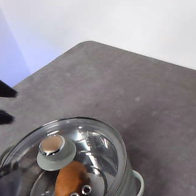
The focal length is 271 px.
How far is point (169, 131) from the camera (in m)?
0.686
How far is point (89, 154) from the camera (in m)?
0.592
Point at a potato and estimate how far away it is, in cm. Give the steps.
Position in the image: (70, 183)
Edges: (57, 178), (81, 188)
Span in pixels = sqrt((81 - 57)**2 + (188 - 178)**2) = 26 px
Real span ~ 5.0 cm
Depth = focal length * real span / span in pixels = 271 * 5.0 / 26 = 52.1 cm
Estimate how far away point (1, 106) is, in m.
0.864
